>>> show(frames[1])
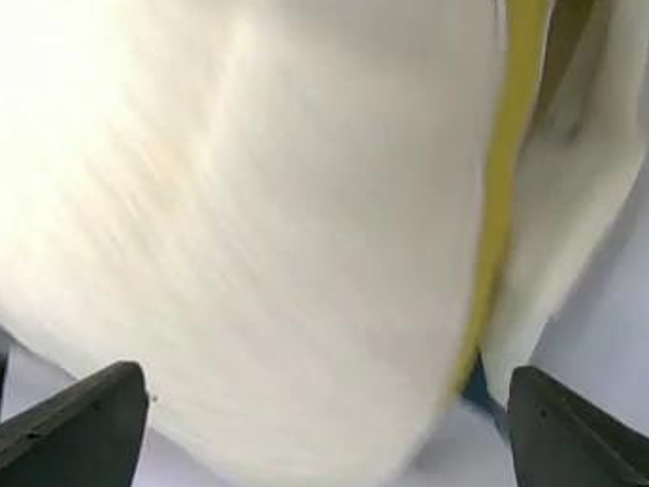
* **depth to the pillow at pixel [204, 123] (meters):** 0.270
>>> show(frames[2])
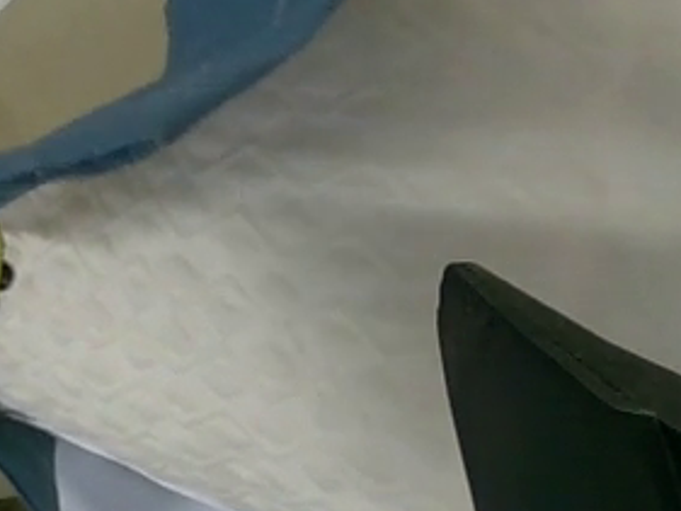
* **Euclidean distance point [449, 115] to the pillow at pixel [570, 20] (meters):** 0.030
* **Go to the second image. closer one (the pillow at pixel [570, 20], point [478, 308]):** point [478, 308]
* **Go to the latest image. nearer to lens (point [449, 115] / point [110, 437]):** point [449, 115]
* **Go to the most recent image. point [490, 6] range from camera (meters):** 0.193
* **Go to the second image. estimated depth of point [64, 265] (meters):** 0.241
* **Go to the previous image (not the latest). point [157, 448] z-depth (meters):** 0.407
